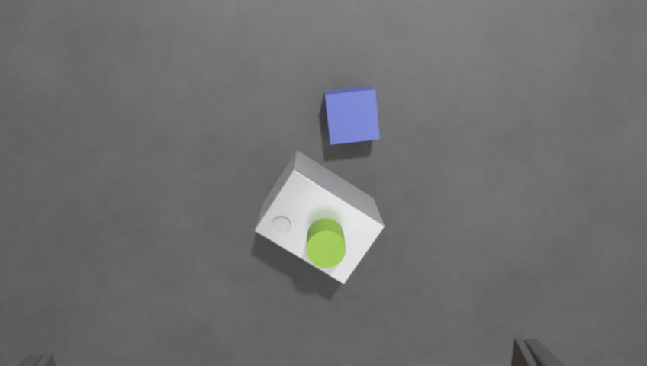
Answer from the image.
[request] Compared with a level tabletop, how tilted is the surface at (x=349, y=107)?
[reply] Roughly 0°
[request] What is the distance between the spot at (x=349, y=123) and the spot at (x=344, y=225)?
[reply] Roughly 6.2 cm
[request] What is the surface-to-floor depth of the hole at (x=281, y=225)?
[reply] Roughly 0.4 cm
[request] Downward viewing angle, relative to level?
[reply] Roughly 76°
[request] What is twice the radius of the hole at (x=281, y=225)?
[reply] Roughly 1.1 cm
